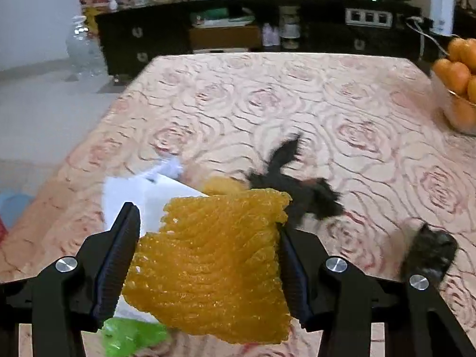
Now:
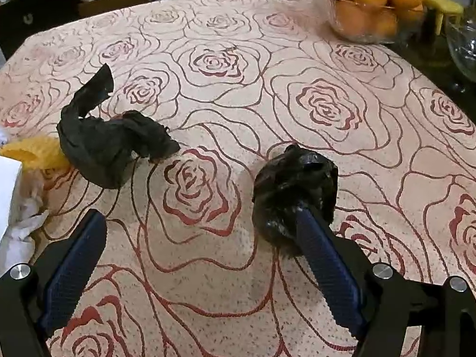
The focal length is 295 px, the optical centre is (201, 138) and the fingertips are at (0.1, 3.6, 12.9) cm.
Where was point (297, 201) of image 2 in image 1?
[434, 265]
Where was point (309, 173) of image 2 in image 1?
[444, 248]
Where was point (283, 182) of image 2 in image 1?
[430, 253]
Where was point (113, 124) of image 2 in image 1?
[311, 188]
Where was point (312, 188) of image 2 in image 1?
[444, 259]
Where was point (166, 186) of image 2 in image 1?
[329, 240]
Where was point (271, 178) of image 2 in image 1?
[427, 249]
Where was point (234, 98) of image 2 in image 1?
[375, 173]
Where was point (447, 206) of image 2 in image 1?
out of view
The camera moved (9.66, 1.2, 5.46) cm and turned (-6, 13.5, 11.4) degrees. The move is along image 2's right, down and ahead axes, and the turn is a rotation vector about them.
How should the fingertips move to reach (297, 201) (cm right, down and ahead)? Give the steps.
Match in image 1: (434, 265)
Lens distortion: too large to triangulate
Depth ~ 14.1 cm
Right of the camera ~ 4.8 cm
Down from the camera ~ 3.2 cm
From the fingertips = (right, down, depth) - fingertips = (4.8, 3.2, 14.1) - (0.1, 3.6, 12.9) = (4.7, -0.4, 1.2) cm
If I closed now, would that point be between the fingertips? maybe
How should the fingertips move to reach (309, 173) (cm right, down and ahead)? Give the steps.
Match in image 1: (444, 248)
Lens distortion: too large to triangulate
Depth ~ 14.1 cm
Right of the camera ~ 5.4 cm
Down from the camera ~ 1.8 cm
From the fingertips = (right, down, depth) - fingertips = (5.4, 1.8, 14.1) - (0.1, 3.6, 12.9) = (5.3, -1.8, 1.2) cm
If I closed now, would that point be between the fingertips? no
